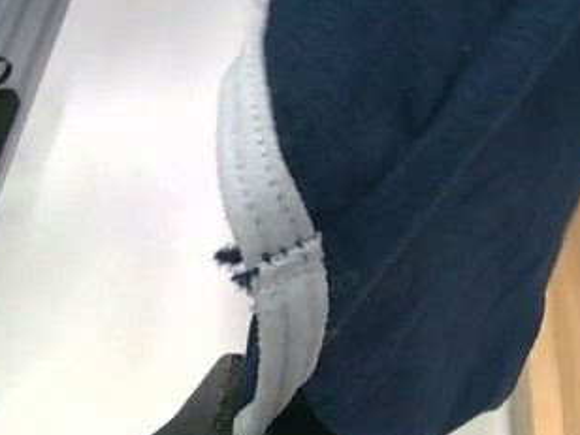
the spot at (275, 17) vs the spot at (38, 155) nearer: The spot at (275, 17)
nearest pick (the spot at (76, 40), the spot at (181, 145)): The spot at (181, 145)
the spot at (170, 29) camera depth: 67.0 cm
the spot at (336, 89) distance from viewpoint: 9.4 cm
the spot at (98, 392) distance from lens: 45.5 cm
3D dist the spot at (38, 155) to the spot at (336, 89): 53.6 cm
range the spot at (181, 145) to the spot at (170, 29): 14.5 cm
